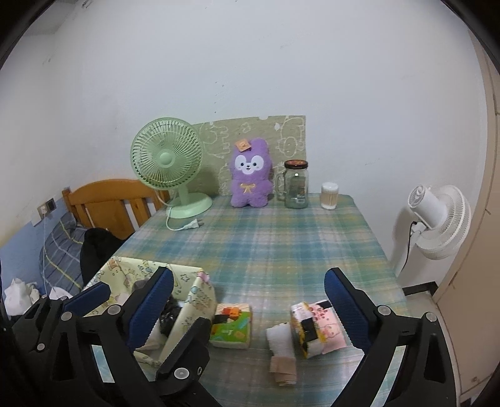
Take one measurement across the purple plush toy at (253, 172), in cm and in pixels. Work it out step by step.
Physical size ≈ 12.1 cm
Endpoints: (231, 173), (269, 172)
Size in the image = sqrt((269 - 231)^2 + (173 - 172)^2) = 38 px
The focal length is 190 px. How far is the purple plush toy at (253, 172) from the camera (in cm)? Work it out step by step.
Distance = focal length * physical size / size in the image = 190 * 12.1 / 38 = 60.5 cm
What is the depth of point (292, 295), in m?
0.308
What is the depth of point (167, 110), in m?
0.593
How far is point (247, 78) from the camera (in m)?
0.511
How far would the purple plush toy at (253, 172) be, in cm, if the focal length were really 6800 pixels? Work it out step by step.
Distance = focal length * physical size / size in the image = 6800 * 12.1 / 38 = 2165.3 cm
